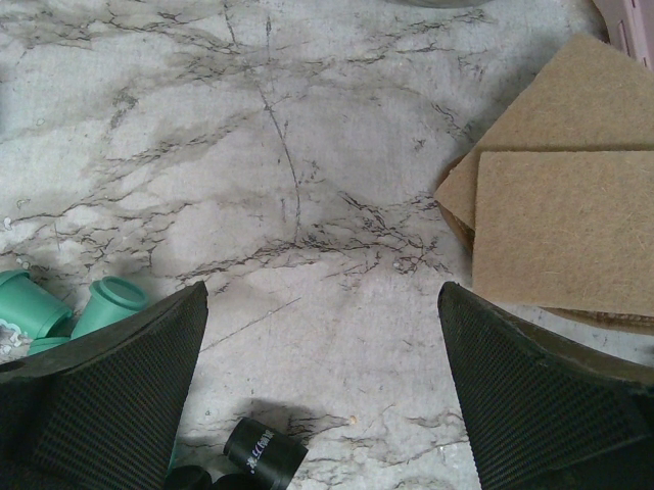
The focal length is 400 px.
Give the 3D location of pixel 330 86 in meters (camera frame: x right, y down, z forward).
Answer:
(0.001, -0.124, 0.307)

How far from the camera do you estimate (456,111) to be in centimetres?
31.0

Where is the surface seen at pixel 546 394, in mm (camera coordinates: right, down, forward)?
(41, 28, 75)

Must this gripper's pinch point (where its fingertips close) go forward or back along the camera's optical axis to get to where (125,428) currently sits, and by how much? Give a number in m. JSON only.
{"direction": "back", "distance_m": 0.059}

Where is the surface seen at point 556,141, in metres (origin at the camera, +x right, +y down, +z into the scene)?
(0.151, -0.071, 0.265)

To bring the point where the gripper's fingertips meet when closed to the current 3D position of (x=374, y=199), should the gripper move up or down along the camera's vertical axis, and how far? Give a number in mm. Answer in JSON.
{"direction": "up", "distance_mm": 53}

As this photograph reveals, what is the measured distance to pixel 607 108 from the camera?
0.852 feet

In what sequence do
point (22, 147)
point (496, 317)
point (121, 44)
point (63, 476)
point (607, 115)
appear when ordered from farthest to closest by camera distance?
point (121, 44), point (22, 147), point (607, 115), point (496, 317), point (63, 476)

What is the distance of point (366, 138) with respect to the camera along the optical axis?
30.1 centimetres

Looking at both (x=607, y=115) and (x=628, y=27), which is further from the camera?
(x=628, y=27)

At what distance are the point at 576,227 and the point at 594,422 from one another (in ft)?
0.73

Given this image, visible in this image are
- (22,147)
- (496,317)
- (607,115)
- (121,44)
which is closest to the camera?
(496,317)

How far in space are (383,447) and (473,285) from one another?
0.400 feet

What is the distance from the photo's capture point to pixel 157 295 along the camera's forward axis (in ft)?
0.88

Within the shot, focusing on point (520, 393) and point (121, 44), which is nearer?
point (520, 393)

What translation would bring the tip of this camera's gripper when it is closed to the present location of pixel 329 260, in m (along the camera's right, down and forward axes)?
(0.006, -0.008, 0.132)

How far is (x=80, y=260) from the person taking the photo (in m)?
0.27

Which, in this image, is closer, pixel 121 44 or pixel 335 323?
pixel 335 323

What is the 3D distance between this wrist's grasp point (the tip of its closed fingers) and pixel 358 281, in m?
0.13

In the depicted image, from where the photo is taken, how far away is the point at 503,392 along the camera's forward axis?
9.4cm

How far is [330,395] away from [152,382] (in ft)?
0.59

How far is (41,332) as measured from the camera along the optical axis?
0.24 meters

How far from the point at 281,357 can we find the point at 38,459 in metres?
0.21

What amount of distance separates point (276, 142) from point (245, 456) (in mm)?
209

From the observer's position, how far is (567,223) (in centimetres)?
25.1

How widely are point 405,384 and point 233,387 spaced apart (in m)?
0.11

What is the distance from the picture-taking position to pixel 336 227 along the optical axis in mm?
286
